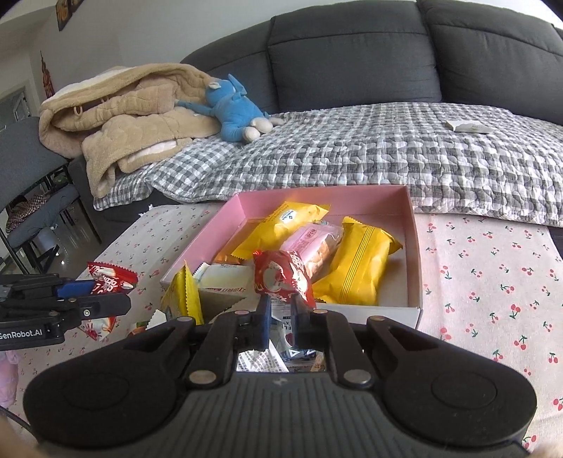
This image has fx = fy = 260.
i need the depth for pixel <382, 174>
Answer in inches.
13.5 in.
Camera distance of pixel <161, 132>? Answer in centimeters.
71.9 cm.
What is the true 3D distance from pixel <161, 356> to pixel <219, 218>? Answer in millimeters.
310 mm.
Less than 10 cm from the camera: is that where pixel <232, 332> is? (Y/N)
Y.
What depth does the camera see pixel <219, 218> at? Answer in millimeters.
361 mm.
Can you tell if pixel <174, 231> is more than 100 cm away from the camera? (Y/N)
N.
